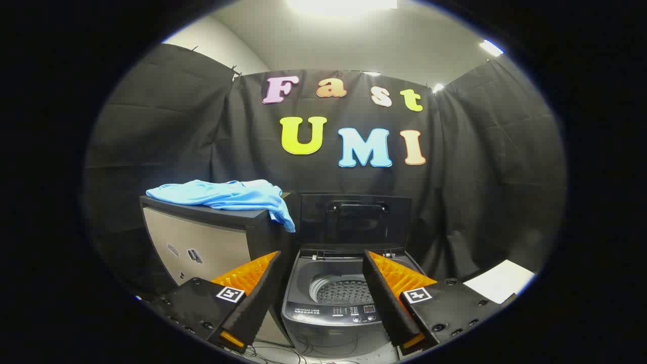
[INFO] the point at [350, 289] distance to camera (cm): 36.8
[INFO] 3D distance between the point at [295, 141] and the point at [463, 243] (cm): 137.0
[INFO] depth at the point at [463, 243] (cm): 73.8
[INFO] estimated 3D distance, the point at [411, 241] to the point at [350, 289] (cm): 89.0
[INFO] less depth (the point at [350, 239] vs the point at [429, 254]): point at [350, 239]
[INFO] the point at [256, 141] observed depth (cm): 99.1
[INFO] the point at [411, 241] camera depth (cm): 105.1
